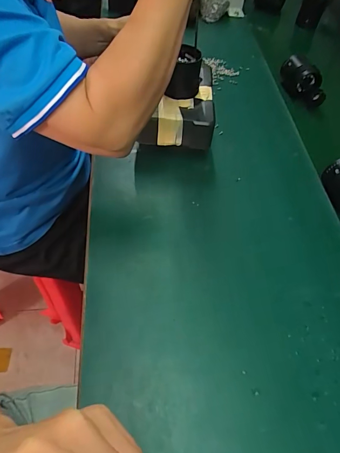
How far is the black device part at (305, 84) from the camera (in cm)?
65.8
